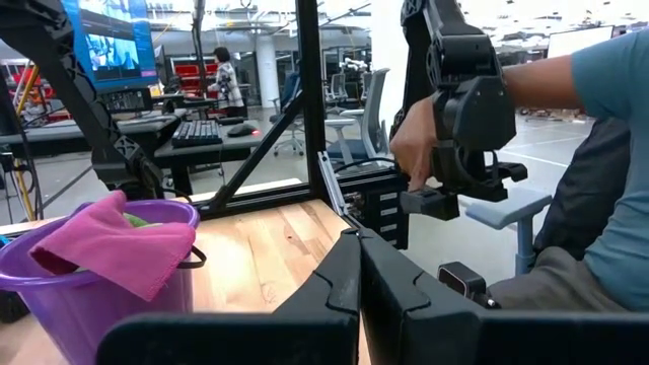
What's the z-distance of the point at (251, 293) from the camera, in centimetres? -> 36.7cm
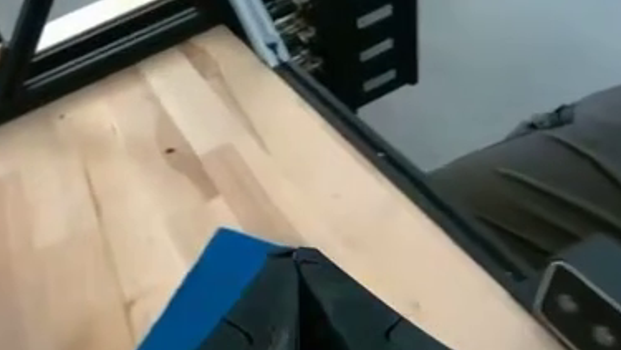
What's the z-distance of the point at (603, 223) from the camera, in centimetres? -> 58.5cm
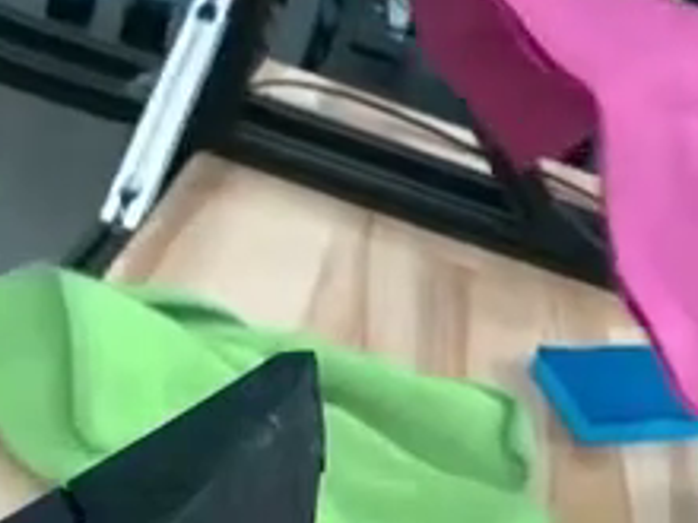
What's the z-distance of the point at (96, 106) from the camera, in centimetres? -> 65.7cm
